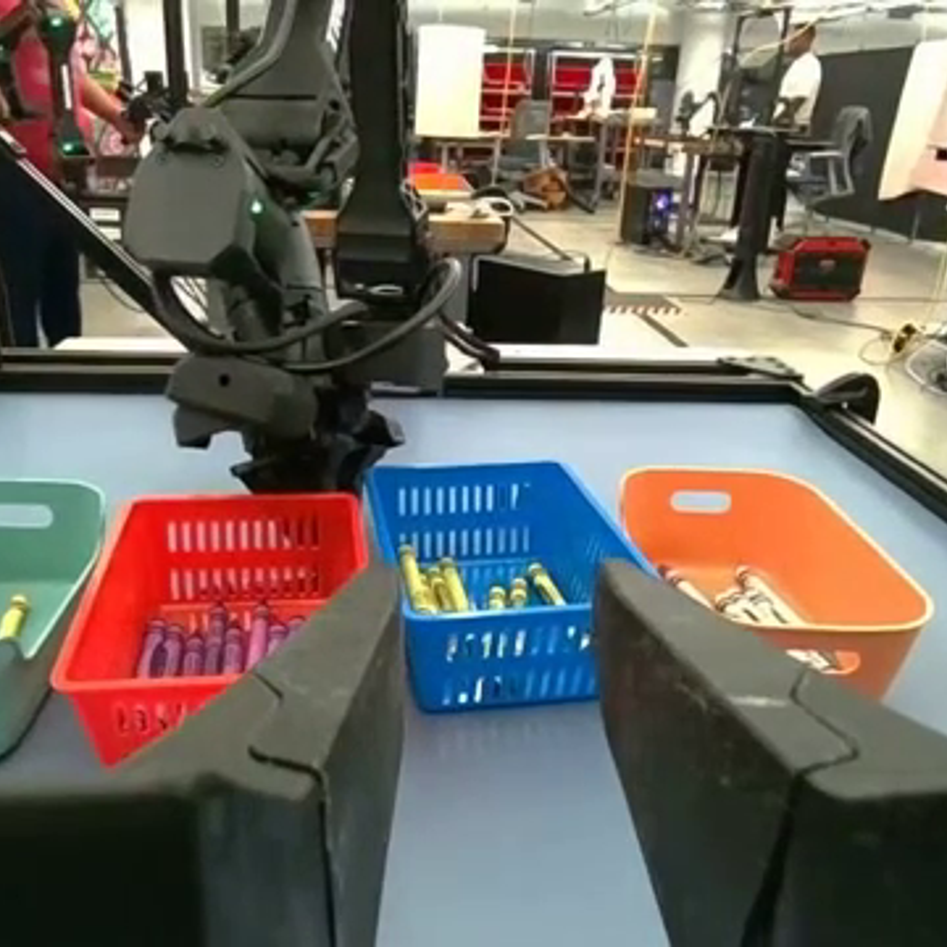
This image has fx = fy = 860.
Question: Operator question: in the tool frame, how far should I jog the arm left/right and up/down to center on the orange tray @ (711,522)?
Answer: Right by 15.2 centimeters / down by 13.4 centimeters.

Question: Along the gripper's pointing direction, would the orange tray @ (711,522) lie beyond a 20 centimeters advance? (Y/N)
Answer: Y.

